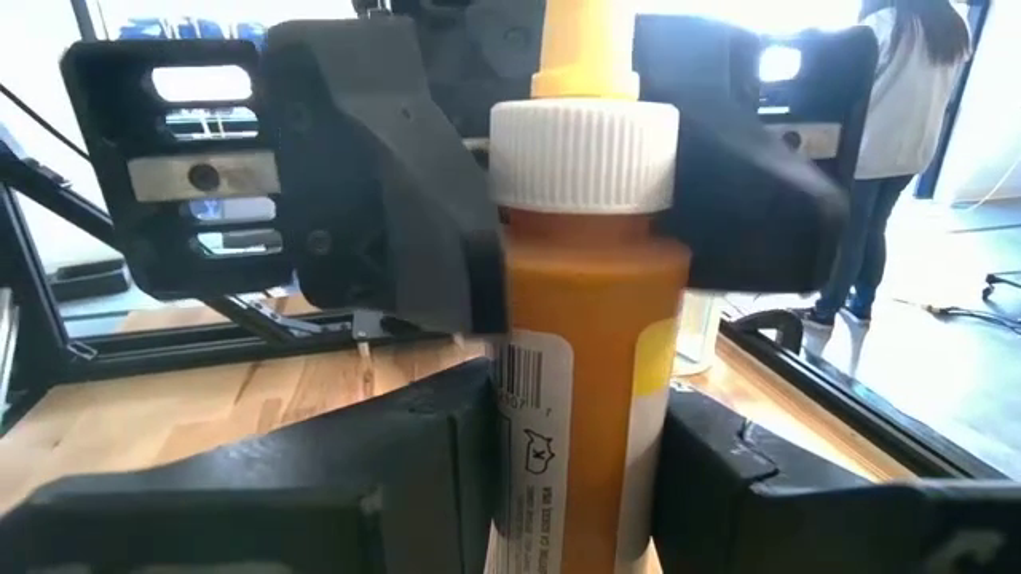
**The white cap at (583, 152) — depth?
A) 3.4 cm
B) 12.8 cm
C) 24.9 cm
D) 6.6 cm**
D

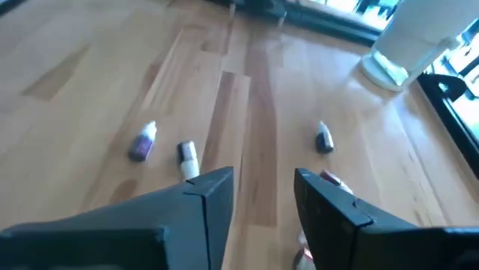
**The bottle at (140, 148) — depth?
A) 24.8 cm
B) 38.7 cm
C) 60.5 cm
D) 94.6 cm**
A

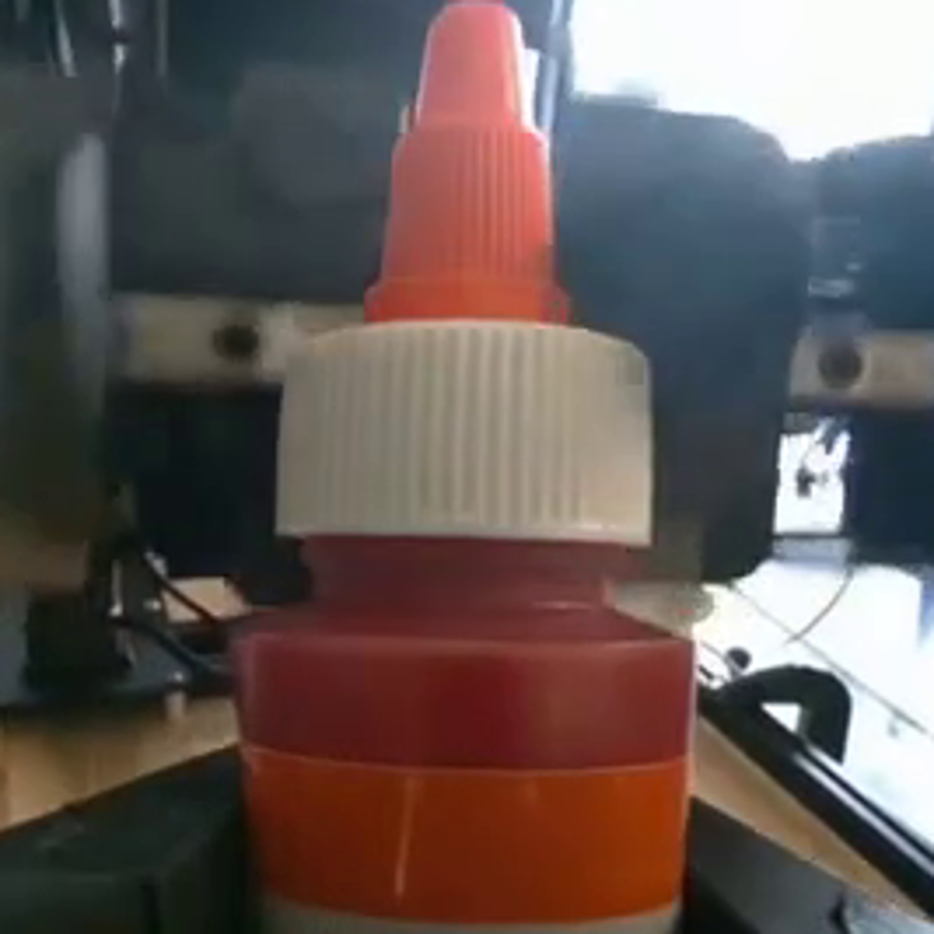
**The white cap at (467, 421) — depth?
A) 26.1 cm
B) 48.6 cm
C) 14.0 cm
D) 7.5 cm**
D

